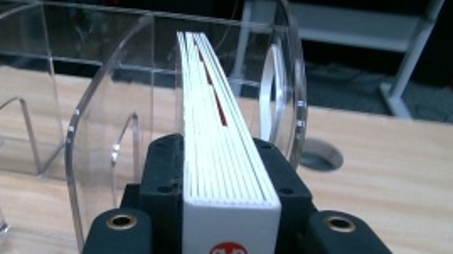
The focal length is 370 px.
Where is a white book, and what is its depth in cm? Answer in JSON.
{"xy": [231, 201], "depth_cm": 7.1}
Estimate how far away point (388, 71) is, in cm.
195.1
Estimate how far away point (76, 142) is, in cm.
14.0
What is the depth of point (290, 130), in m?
0.105
